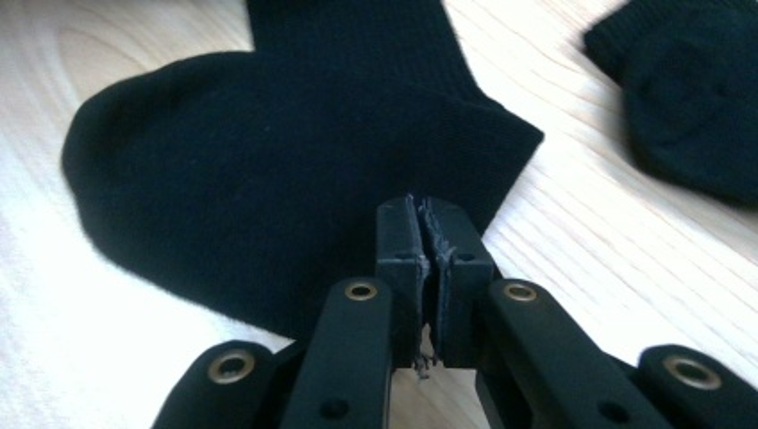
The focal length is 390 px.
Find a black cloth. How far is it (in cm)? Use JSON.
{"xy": [240, 152], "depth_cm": 10.3}
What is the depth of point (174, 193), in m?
0.096
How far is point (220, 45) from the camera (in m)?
0.141
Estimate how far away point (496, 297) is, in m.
0.069
